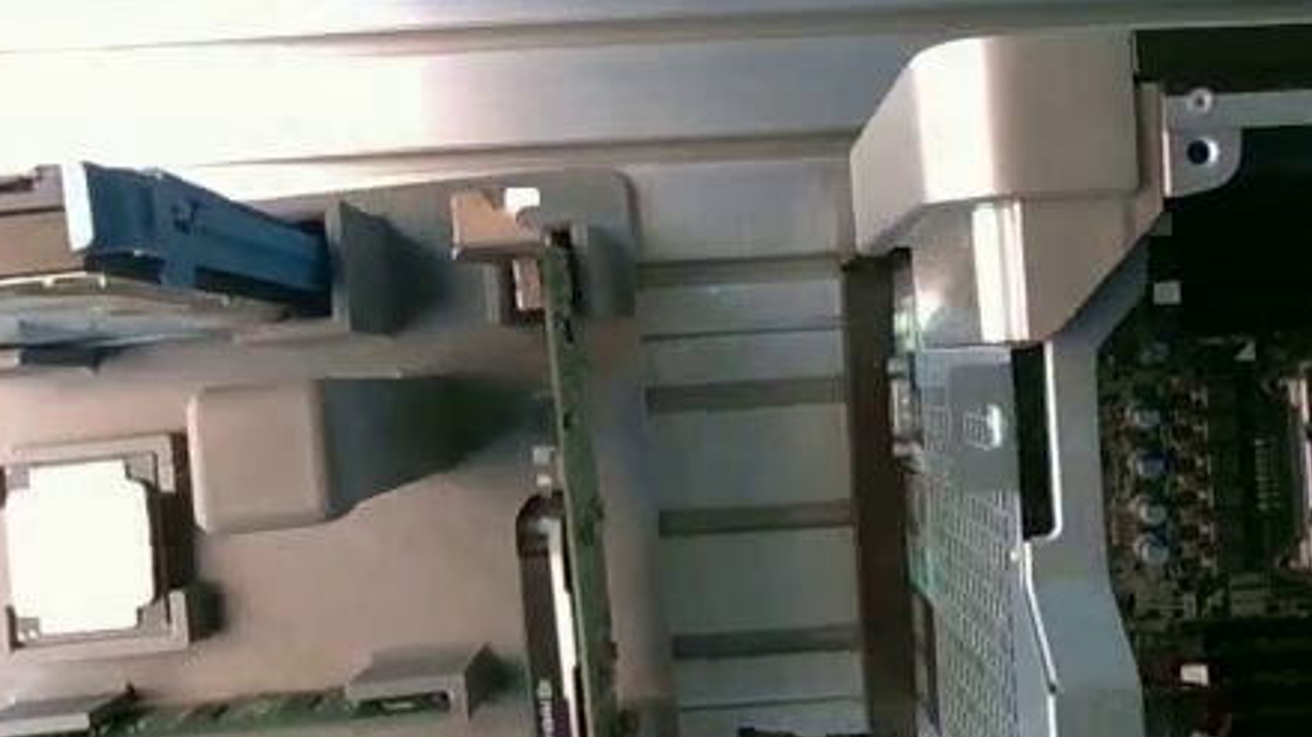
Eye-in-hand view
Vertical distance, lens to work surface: 377 mm
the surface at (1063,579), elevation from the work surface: 151 mm
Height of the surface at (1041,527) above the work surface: 149 mm
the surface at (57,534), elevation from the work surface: 18 mm
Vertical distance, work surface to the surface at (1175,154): 165 mm
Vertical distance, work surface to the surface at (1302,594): 17 mm
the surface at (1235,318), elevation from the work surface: 19 mm
